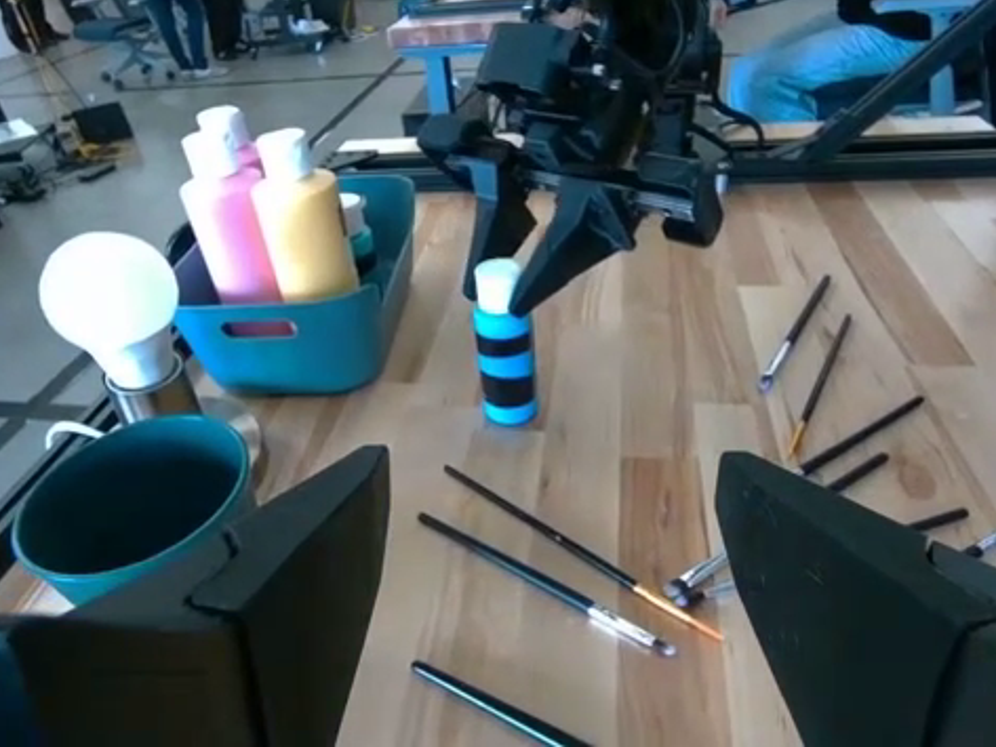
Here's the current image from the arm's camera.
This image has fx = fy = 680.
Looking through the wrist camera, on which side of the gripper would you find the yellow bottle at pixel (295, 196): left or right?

left

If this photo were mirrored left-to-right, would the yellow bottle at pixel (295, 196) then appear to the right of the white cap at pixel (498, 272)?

yes

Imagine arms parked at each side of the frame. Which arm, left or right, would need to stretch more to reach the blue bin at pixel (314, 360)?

right

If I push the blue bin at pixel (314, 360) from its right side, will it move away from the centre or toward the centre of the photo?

away from the centre

